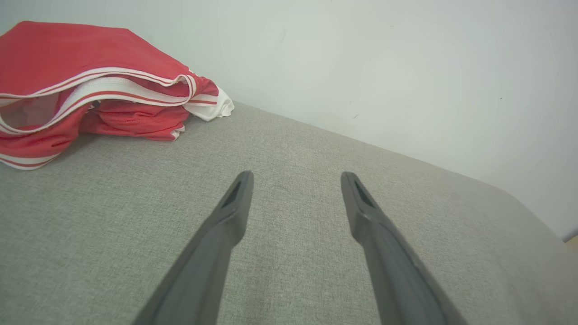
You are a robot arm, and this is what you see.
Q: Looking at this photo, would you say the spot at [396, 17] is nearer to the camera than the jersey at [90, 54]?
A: Nope.
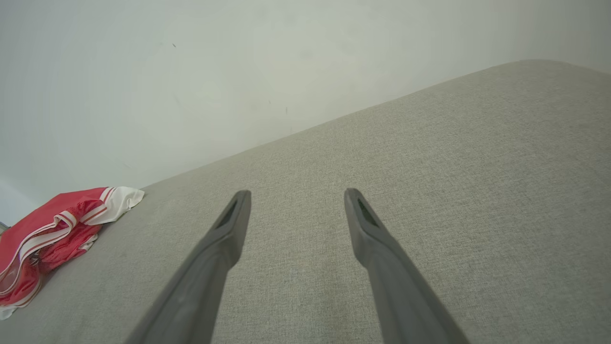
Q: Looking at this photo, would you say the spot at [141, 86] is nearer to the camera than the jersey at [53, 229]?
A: Nope.
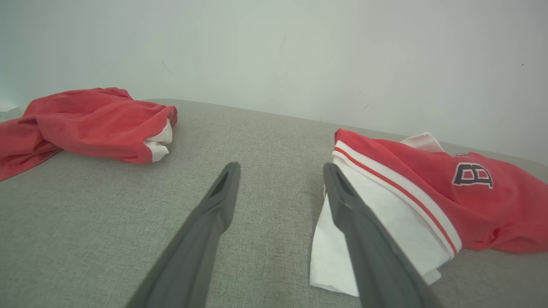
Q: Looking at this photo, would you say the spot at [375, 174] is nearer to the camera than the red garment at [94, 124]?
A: Yep.
